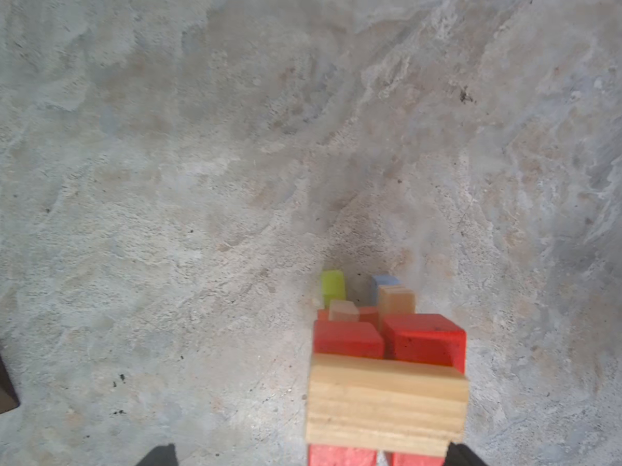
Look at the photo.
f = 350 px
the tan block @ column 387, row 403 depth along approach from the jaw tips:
3 centimetres
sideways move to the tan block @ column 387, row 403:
3 centimetres right
